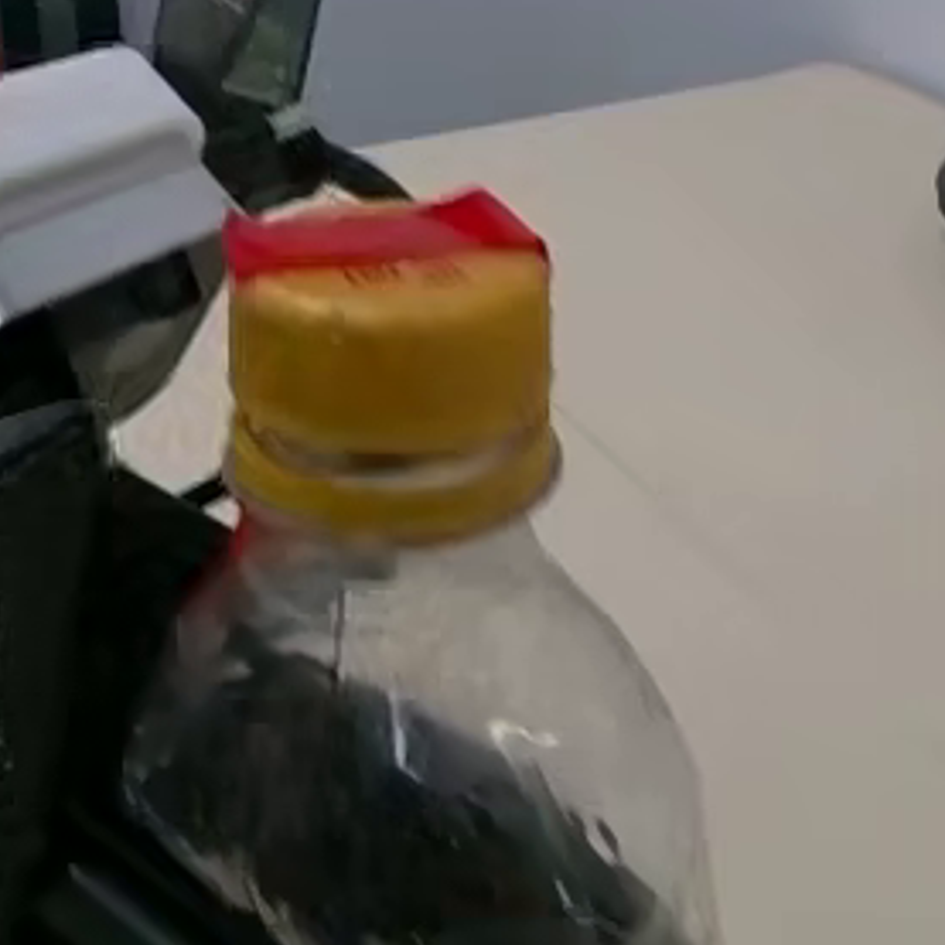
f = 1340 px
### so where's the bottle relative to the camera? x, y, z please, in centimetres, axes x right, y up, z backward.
0.1, -4.2, -11.0

